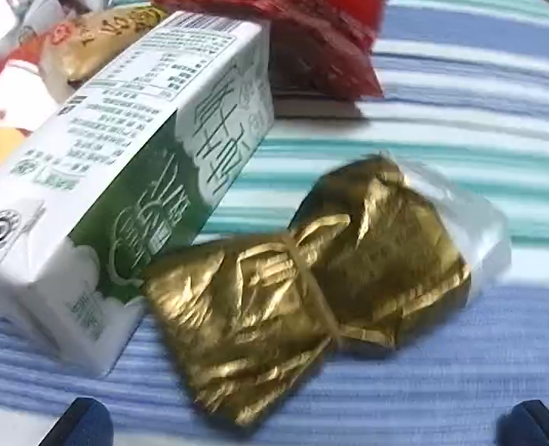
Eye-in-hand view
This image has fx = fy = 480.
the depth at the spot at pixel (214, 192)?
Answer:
6.4 in
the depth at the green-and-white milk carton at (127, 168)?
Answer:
4.6 in
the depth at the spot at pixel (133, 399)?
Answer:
4.9 in
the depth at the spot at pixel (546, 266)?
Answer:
5.7 in
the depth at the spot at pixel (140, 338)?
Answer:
5.4 in
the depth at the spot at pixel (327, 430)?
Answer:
4.5 in
